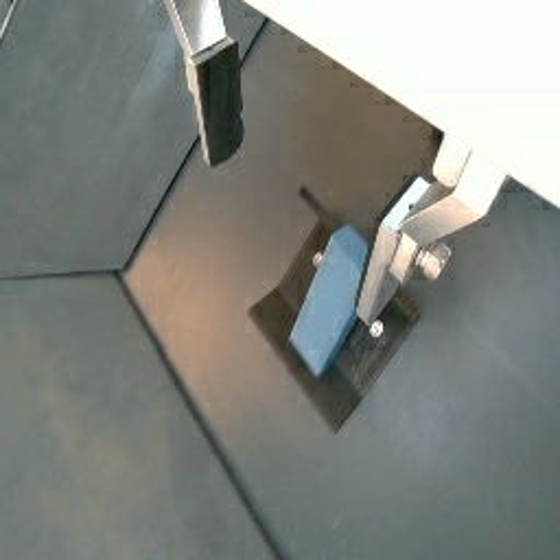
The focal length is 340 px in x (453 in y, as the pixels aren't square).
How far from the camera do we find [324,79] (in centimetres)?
36.8

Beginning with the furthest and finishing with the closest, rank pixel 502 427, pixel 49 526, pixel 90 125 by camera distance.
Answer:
pixel 90 125
pixel 49 526
pixel 502 427

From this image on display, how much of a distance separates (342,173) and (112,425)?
31.8 centimetres

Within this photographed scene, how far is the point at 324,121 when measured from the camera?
1.196 ft

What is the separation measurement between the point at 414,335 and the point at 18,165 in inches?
18.04

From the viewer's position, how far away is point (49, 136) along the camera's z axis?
0.393 m

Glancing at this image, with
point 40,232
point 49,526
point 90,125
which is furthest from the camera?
point 40,232

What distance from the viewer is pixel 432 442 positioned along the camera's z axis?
0.980ft

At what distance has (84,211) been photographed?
1.398 ft

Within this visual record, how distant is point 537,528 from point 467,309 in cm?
13.5

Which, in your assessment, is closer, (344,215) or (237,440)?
(344,215)

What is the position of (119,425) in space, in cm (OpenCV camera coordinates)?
(-16.8, 11.9, 37.0)

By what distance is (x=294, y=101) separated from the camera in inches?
14.98

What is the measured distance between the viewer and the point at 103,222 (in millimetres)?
435

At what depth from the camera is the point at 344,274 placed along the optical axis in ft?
0.859

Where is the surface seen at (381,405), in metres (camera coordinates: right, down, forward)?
(0.101, 0.088, 0.318)

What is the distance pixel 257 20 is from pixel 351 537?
428 mm

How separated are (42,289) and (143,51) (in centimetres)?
25.7

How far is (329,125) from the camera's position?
362 millimetres

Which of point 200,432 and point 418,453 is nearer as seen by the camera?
point 418,453

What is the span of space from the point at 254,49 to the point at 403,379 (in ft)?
1.067

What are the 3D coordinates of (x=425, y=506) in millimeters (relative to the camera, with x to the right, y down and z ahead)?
(133, 149, 296)

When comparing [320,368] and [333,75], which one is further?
[333,75]
